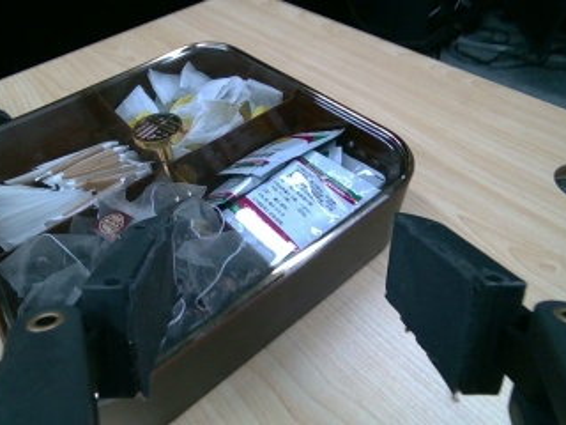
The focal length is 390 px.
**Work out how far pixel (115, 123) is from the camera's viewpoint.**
The z-distance from the camera to pixel (115, 123) is 12.4 inches.

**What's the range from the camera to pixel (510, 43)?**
The depth at pixel (510, 43) is 70.4 inches.

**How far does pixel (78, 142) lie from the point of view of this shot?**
From where the picture was taken, pixel (78, 142) is about 13.0 inches away.

